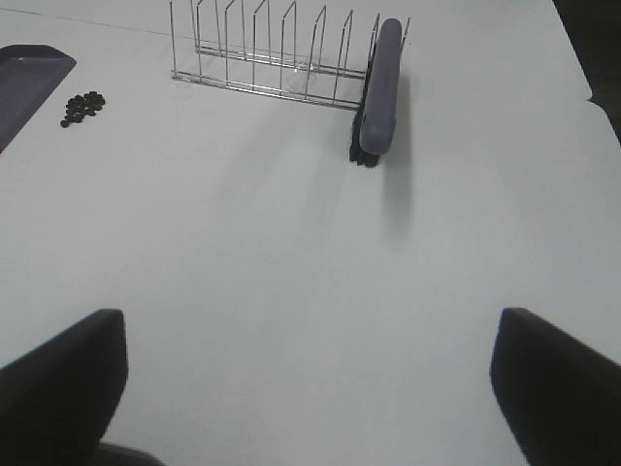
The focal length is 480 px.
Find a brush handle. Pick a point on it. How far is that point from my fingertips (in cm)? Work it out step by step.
Where the fingertips would meet: at (311, 342), depth ≈ 12.0 cm
Brush handle: at (380, 104), depth ≈ 40.8 cm
Forward = object depth - fingertip depth = 40.8 - 12.0 = 28.8 cm
Right of the fingertips ≈ 5.9 cm
Down from the fingertips ≈ -12.5 cm
Straight-line distance = √(forward² + right² + down²) = √(28.8² + 5.9² + (-12.5)²) = 31.9 cm
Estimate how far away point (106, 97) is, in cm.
61.7
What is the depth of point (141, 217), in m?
0.480
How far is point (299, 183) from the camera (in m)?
0.534
